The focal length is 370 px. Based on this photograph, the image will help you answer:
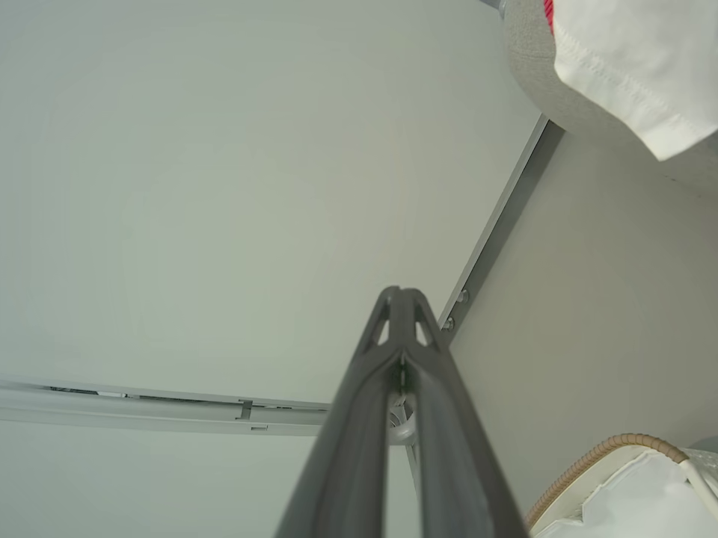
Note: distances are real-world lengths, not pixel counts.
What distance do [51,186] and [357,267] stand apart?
1.784 ft

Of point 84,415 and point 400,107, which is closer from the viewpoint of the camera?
point 400,107

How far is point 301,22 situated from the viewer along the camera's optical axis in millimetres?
546

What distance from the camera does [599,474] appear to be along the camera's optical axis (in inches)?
14.46

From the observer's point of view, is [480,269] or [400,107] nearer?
[400,107]

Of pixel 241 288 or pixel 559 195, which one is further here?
pixel 241 288

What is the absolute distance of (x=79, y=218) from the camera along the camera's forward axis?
664mm

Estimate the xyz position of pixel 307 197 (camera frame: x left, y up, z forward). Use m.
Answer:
(0.094, 0.132, 0.689)

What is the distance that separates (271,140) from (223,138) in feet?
0.250

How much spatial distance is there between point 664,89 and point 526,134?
0.567m

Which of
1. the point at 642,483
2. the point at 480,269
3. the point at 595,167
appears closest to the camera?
the point at 642,483

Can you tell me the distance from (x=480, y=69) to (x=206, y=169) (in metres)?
0.493

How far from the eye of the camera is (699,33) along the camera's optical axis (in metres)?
0.119

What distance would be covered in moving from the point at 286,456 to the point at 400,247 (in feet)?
1.692

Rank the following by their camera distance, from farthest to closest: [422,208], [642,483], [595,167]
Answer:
[422,208]
[595,167]
[642,483]

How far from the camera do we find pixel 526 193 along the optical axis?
761 millimetres

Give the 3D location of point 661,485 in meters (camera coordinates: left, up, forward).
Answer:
(-0.312, -0.225, 0.346)

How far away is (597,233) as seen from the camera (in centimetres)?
57.0

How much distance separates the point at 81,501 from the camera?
2.121 feet

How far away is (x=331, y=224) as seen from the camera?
2.374ft

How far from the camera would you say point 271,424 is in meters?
0.862

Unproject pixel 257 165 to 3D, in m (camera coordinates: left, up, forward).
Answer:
(0.174, 0.180, 0.651)

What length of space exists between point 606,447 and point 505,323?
429 mm
